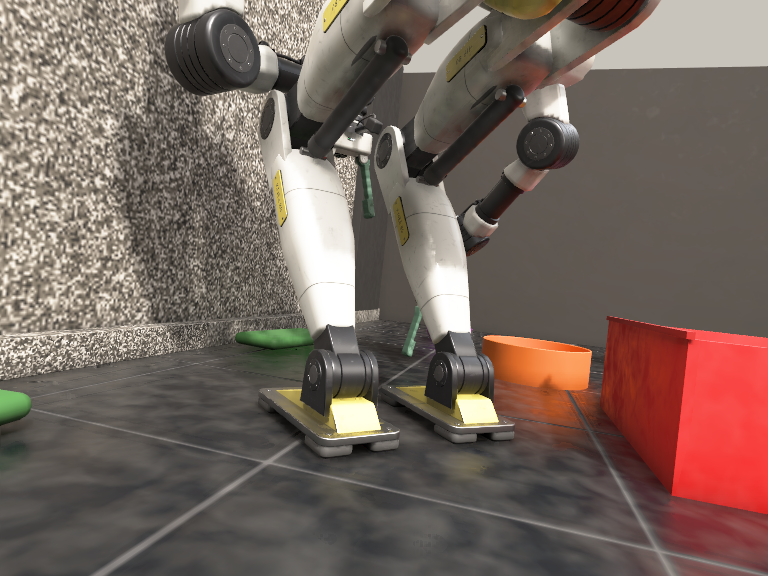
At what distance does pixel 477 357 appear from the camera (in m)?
0.68

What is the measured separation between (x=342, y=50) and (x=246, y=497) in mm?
500

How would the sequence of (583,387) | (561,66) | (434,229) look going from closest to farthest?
1. (561,66)
2. (434,229)
3. (583,387)

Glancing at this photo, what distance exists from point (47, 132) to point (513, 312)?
2.06m

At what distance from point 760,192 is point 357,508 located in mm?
2497

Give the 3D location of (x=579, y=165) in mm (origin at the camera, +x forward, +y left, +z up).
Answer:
(2318, -962, 603)

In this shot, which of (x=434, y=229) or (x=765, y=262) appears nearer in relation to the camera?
(x=434, y=229)

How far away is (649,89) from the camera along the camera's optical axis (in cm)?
224.2

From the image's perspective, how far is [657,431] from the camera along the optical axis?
1.890 feet

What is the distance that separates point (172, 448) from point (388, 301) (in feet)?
6.84

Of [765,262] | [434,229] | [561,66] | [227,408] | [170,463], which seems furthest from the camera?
[765,262]

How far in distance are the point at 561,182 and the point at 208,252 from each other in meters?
1.82

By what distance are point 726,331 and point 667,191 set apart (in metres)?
0.69

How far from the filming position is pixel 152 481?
41.5cm

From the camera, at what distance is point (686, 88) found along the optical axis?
2201mm

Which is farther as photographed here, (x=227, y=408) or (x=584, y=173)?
(x=584, y=173)

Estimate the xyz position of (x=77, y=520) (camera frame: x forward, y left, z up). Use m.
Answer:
(0.342, 0.223, -0.169)

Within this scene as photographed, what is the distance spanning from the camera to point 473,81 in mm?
644

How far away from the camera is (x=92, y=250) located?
0.84 metres

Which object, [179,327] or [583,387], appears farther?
[583,387]

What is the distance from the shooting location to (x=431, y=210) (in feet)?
2.51

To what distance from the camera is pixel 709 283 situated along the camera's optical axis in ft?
7.09

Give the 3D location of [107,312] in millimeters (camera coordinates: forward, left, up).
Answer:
(880, 517, -46)
